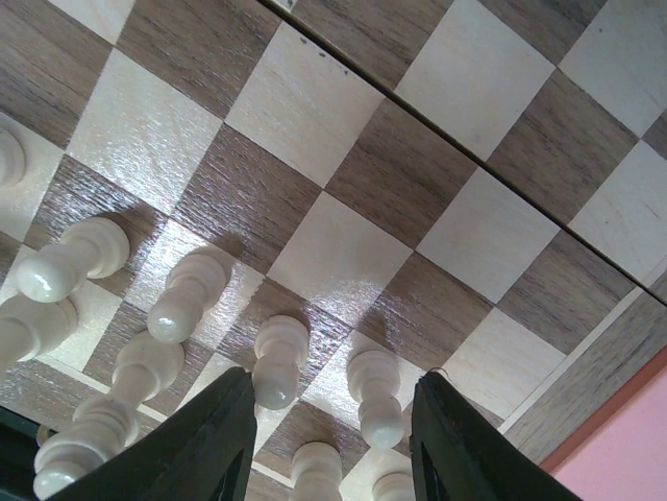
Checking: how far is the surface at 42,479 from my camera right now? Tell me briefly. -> Around 7.7 centimeters.
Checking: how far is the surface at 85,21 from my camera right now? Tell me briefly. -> Around 9.6 centimeters.
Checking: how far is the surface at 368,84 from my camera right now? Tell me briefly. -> Around 10.1 centimeters.
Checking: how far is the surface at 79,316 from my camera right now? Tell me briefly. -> Around 12.0 centimeters.
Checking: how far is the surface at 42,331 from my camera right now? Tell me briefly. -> Around 10.7 centimeters.
